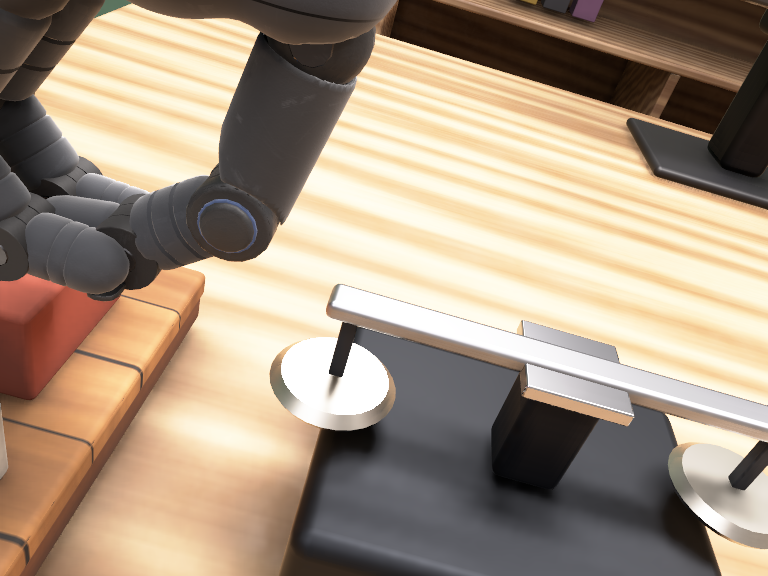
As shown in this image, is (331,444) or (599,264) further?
(599,264)

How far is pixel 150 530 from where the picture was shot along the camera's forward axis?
0.904 feet

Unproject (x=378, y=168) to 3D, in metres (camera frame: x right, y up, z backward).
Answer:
(-0.005, 0.117, -0.629)

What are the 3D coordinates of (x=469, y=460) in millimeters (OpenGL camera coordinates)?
(35, -71, -265)

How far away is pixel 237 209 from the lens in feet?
0.621

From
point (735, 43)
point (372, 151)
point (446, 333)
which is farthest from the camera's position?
point (735, 43)

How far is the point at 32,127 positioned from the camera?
0.690 ft

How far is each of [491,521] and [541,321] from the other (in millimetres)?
260

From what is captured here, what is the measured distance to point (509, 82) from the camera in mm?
1008

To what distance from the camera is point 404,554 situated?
223 millimetres

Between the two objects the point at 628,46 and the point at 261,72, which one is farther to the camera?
the point at 628,46

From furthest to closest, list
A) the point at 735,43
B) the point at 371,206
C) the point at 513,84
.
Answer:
the point at 735,43 → the point at 513,84 → the point at 371,206

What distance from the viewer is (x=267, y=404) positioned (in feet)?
1.145

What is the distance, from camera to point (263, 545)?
283mm

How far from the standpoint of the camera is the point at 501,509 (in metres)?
0.249

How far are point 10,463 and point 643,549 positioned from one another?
24.3 cm

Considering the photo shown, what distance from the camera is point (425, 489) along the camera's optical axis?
0.248 metres

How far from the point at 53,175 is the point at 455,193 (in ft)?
1.484

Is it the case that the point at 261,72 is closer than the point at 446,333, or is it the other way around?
the point at 261,72

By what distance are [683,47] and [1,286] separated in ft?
7.374

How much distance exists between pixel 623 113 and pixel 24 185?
3.270 feet

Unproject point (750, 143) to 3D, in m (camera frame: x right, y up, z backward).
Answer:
(0.475, 0.187, -0.834)

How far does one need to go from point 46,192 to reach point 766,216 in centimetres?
83.4
